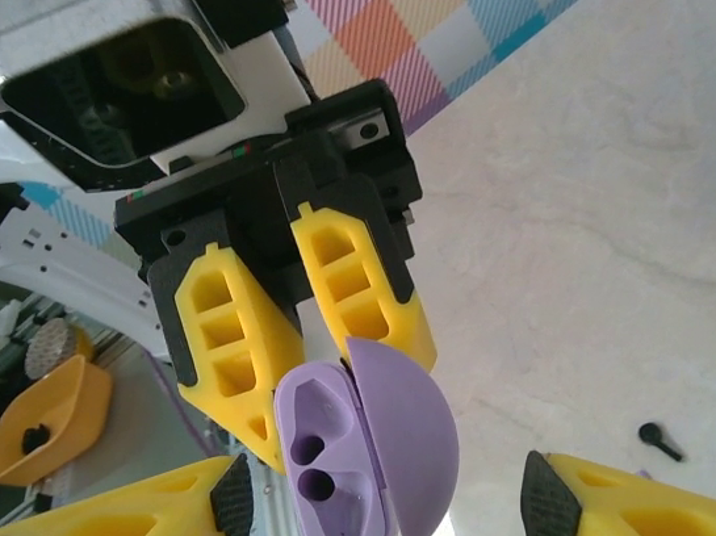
Work out how far the lid at 405,407 is from the camera's viewpoint. Measure in cm.
10.4 cm from the camera.
Determine the length of the lid at 405,407. Measure in cm.
About 3.6 cm.
